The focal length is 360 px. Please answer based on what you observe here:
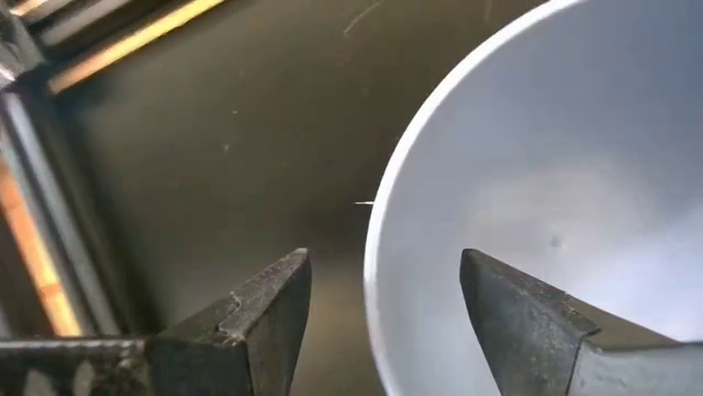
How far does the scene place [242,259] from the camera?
0.534 ft

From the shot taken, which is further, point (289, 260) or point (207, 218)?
point (207, 218)

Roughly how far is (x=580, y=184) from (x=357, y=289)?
0.101 m

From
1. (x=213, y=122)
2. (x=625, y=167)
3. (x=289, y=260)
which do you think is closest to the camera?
(x=289, y=260)

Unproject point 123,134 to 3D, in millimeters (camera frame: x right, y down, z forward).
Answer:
(-109, -32, 167)

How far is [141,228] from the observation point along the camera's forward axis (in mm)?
169

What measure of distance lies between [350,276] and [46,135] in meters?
0.160

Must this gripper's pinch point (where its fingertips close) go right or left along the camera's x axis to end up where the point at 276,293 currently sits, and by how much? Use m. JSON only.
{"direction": "left", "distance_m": 0.026}

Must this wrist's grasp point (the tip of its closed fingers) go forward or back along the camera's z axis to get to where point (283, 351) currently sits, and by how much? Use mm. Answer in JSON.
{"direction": "back", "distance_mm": 31}

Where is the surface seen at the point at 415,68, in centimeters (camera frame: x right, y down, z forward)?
(2.6, -5.6, 15.0)

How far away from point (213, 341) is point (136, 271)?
14.3 cm

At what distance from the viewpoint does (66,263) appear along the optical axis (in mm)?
164

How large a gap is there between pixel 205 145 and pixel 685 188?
0.198 m

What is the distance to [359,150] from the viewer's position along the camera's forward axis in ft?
0.507

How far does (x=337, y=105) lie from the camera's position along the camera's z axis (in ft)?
0.507

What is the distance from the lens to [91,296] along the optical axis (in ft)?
0.538

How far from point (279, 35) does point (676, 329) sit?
7.97 inches

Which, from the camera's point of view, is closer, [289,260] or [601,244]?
[289,260]

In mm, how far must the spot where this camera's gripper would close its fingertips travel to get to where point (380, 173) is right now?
54

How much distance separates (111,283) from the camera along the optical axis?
6.59 inches

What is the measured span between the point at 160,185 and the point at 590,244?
0.189 metres

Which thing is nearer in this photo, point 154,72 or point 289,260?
point 289,260

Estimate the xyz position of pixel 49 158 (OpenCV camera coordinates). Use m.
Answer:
(-0.144, -0.020, 0.166)

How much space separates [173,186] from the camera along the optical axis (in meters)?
0.166

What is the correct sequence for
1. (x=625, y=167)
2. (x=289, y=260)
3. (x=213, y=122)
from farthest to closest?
(x=213, y=122)
(x=625, y=167)
(x=289, y=260)

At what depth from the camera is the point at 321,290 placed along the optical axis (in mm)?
160

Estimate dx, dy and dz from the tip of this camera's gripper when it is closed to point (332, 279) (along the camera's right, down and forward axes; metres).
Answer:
(-0.020, 0.016, 0.049)
